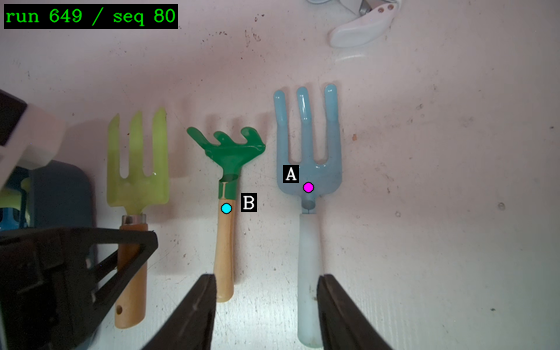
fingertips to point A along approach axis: 10 cm.
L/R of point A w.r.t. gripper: Right.
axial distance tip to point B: 10 cm.
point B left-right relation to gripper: Left.
